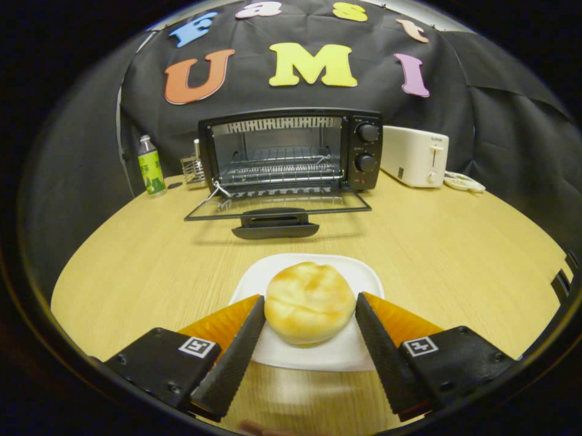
**Question:** Nearer to camera: the spot at (211, 109), or the spot at (262, 262)?
**Answer:** the spot at (262, 262)

**Question:** Nearer to camera: the spot at (271, 345), or the spot at (192, 148)?
**Answer:** the spot at (271, 345)

**Question:** Nearer to camera: the spot at (402, 123), or the spot at (373, 330)?
**Answer:** the spot at (373, 330)

**Question:** Distance of the spot at (309, 256) from the lens?
**Answer:** 21.3cm

**Question:** What is the direct line distance between the spot at (373, 330) and the spot at (211, 109)?
**Answer:** 82.2cm

**Question:** Distance between the spot at (192, 148) and the spot at (262, 262) please
**Answer:** 67.4cm

